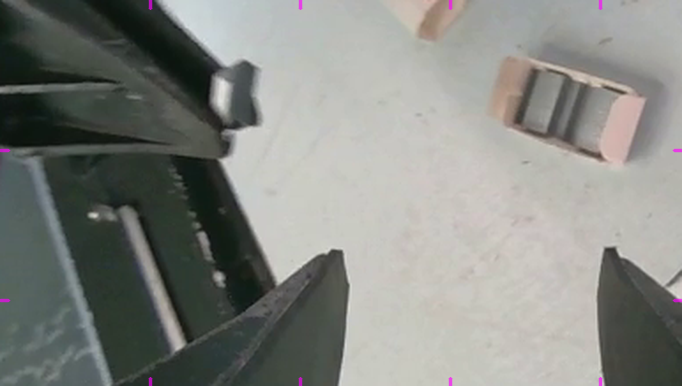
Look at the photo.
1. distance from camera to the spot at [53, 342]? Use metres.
0.567 meters
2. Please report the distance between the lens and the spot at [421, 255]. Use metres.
0.367 meters
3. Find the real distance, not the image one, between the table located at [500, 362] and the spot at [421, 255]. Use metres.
0.065 meters
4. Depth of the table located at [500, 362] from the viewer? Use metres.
0.333 meters
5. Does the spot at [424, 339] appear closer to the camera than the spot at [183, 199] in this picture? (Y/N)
Y
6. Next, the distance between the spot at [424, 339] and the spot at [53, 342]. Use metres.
0.313 meters
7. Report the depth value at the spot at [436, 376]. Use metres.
0.355 meters
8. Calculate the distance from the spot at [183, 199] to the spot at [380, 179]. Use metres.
0.154 meters
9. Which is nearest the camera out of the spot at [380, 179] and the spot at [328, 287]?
the spot at [328, 287]
